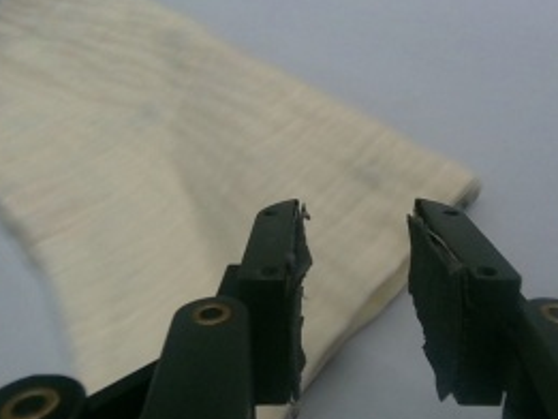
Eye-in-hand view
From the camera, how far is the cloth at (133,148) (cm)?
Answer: About 22.2 cm.
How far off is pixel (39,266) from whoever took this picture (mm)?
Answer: It's roughly 190 mm from the lens.
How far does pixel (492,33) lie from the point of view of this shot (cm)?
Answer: The depth is 23.2 cm.
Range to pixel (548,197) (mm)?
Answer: 168 mm.
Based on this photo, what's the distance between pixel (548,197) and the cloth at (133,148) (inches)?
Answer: Approximately 7.1 in.
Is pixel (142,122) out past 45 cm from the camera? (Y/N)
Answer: N
